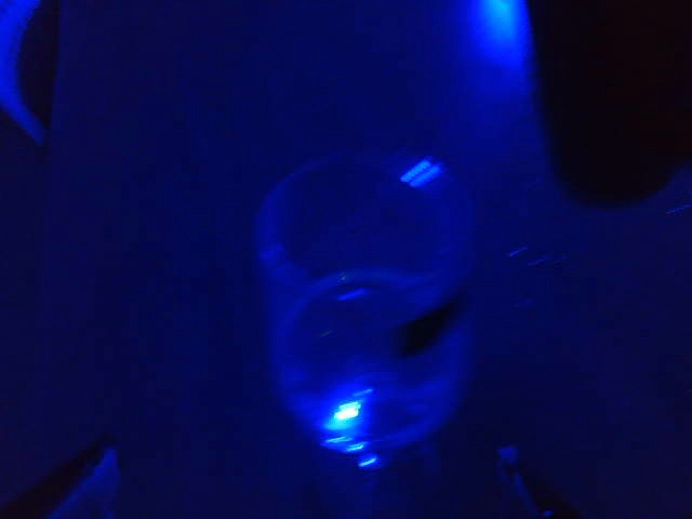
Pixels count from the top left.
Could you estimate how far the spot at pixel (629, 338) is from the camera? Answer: About 35.4 centimeters
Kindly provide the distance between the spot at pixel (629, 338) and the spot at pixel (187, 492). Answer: About 31.8 centimeters
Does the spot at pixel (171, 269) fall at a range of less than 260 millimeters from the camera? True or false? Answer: False
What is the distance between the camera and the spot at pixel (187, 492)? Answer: About 31.0 centimeters
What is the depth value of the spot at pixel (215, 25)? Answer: About 71.9 centimeters
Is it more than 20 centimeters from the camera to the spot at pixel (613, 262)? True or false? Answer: True
